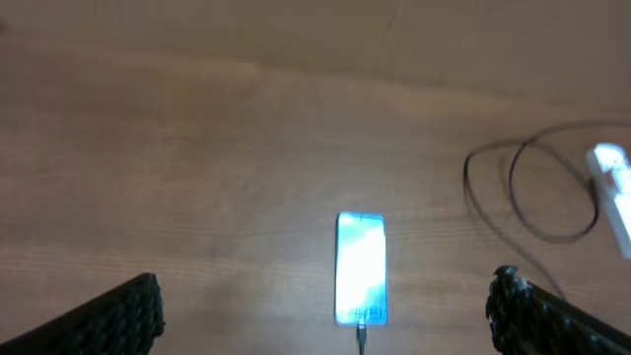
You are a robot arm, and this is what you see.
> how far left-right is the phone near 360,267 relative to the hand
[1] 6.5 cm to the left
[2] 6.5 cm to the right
2
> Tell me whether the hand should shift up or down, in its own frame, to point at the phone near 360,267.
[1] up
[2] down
2
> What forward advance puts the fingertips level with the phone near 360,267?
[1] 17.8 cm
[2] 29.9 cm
2
